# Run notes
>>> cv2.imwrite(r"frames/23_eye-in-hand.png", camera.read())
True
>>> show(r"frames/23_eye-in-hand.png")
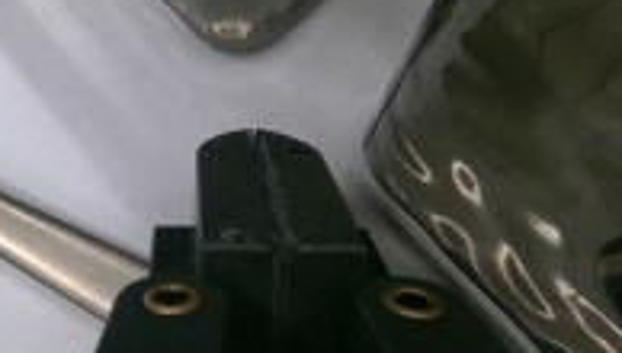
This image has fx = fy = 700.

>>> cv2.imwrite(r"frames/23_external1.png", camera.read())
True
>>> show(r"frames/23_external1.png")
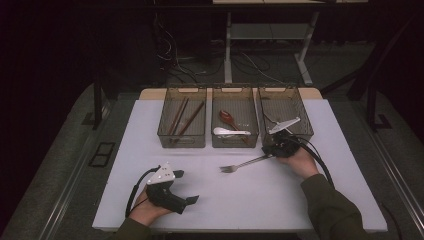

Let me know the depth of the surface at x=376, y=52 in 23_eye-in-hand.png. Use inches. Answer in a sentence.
I'd say 5.1 inches.

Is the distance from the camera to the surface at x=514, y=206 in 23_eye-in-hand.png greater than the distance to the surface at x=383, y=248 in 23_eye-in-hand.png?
no

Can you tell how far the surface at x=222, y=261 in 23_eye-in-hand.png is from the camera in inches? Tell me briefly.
Somewhere near 2.9 inches.

